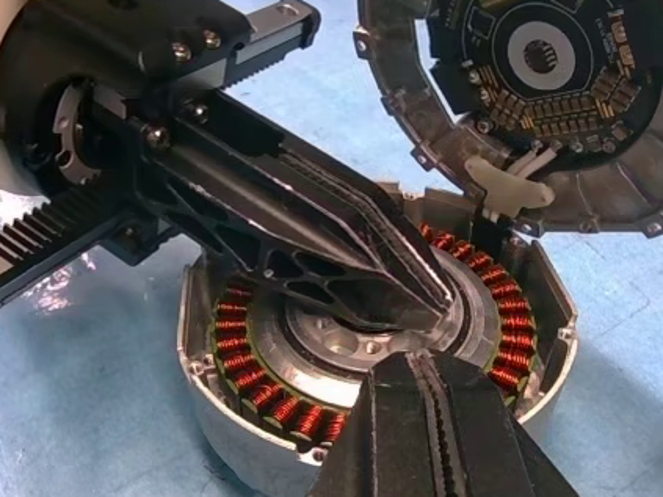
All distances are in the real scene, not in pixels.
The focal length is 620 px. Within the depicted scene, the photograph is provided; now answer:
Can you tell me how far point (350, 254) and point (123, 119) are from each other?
0.185 ft

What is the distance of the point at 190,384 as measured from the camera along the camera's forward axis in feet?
0.44

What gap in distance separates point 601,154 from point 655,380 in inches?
2.89

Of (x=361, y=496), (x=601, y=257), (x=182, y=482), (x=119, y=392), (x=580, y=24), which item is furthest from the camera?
(x=601, y=257)

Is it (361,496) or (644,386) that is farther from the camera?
(644,386)

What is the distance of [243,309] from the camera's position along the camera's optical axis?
15.1 centimetres

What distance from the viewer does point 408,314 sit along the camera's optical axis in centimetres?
13.7

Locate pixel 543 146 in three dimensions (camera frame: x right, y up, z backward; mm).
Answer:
(51, 25, -151)

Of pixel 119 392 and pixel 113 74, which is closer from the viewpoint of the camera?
pixel 113 74

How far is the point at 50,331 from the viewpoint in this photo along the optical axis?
7.29 inches

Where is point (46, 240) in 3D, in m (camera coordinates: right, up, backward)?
(-0.060, 0.001, -0.130)

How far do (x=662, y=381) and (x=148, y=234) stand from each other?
14.6 centimetres

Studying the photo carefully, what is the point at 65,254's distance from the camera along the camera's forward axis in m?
0.13

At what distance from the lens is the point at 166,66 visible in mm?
129

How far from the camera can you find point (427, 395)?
8.1 cm

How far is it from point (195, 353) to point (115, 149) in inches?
1.97

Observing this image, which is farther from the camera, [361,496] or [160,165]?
[160,165]

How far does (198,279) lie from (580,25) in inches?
4.04

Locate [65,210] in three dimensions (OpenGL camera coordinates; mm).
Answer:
(-58, 8, -137)

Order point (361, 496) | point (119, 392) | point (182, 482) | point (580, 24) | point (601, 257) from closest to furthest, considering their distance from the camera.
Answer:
point (361, 496)
point (580, 24)
point (182, 482)
point (119, 392)
point (601, 257)

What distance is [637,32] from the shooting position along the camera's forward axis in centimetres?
11.7

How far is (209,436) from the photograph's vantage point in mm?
140

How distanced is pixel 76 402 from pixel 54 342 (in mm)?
25
